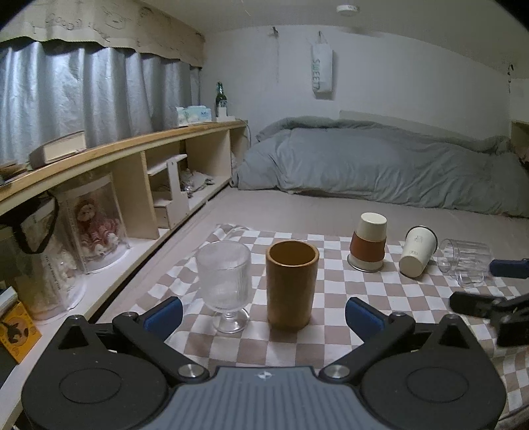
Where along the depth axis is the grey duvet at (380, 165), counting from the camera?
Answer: 105.3 cm
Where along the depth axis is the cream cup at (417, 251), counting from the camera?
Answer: 43.1 cm
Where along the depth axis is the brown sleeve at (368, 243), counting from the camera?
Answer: 45.9 cm
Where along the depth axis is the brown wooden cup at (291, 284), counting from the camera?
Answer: 31.0 cm
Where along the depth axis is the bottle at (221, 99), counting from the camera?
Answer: 129.9 cm
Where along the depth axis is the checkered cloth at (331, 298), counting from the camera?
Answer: 41.4 cm
